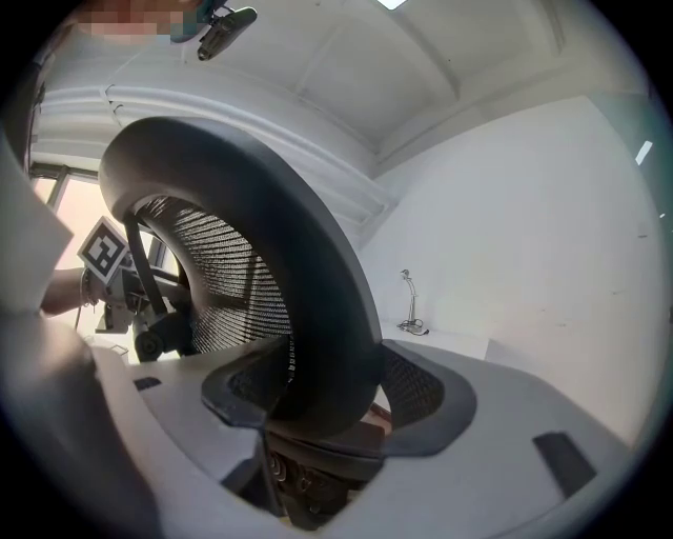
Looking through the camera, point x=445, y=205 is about 1050 mm away.
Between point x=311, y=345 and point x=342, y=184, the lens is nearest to point x=311, y=345.
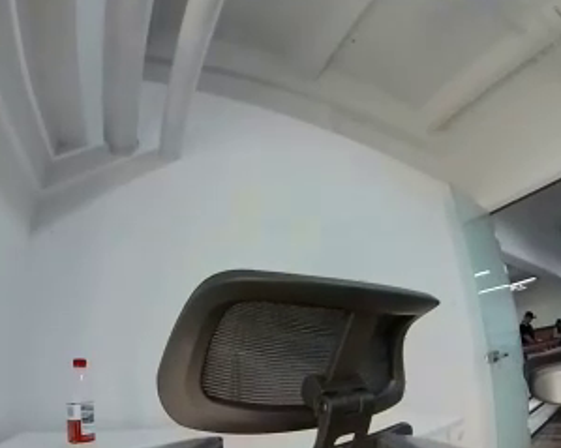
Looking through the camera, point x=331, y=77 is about 2458 mm away.
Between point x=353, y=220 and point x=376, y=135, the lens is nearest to point x=353, y=220.
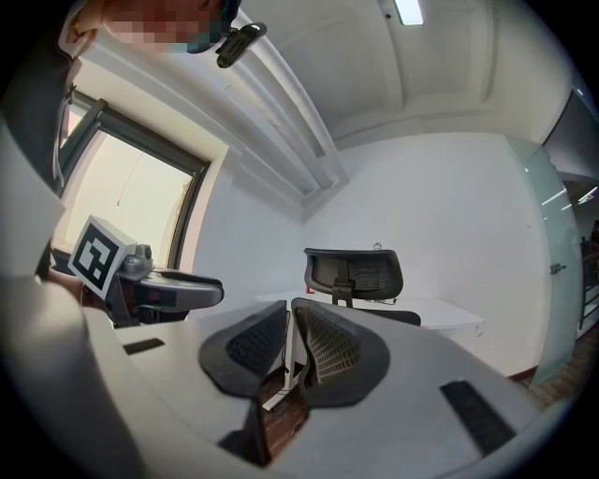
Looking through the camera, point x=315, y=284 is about 489 mm away.
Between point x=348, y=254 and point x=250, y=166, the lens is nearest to point x=348, y=254.
